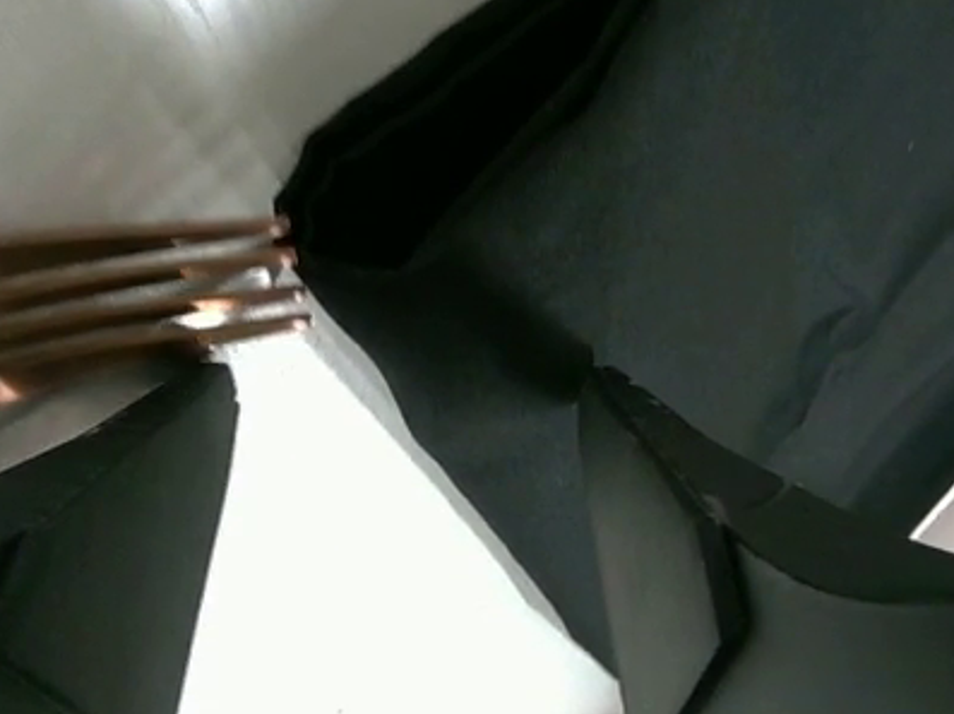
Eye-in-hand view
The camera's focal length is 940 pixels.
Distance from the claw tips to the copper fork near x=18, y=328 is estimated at 6 centimeters.
